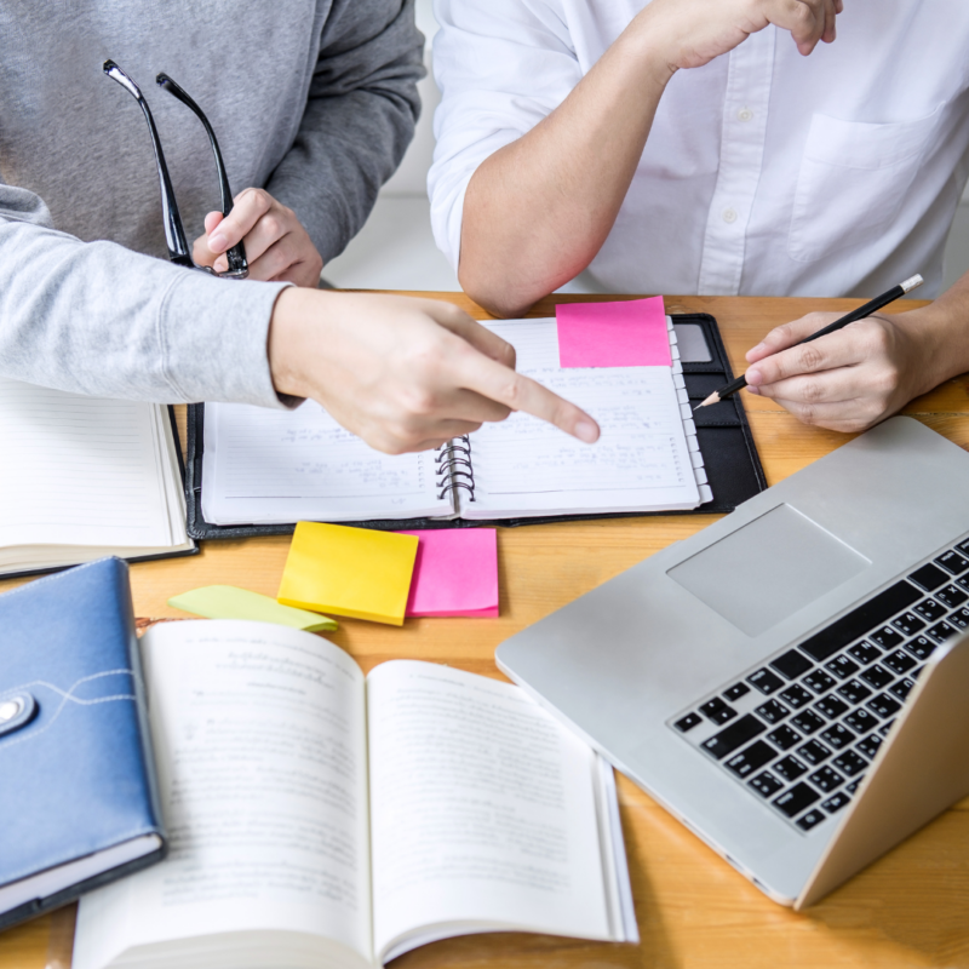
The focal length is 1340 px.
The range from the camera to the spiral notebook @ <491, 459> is eight hundred forty-three millimetres.
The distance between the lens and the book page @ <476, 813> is six hundred fifty-five millimetres.
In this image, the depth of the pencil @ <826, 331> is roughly eight hundred seventy-five millimetres.
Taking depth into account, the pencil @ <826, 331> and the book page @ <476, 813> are four hundred nine millimetres apart.
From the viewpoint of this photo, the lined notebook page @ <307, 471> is eight hundred twenty-nine millimetres away.
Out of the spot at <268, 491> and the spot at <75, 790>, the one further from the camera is the spot at <268, 491>.
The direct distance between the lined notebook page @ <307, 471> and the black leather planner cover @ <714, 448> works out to two hundred sixty millimetres.
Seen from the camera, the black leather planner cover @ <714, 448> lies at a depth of eight hundred sixty-five millimetres.
